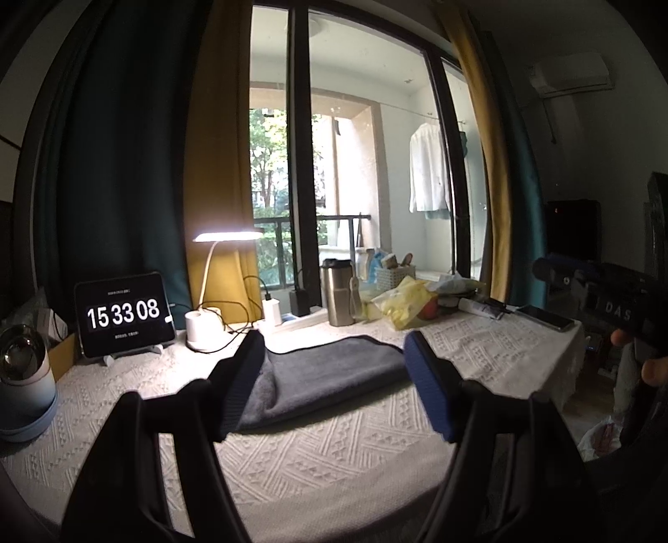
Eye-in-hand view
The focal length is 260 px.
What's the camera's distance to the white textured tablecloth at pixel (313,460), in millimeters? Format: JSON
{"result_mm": 220}

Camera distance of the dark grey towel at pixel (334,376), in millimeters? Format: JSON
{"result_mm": 380}

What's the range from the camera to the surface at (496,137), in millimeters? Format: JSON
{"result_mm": 966}

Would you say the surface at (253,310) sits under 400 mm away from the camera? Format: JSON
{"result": false}

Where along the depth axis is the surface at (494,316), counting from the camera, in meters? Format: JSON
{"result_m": 0.535}

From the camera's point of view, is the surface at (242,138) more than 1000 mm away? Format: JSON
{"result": false}

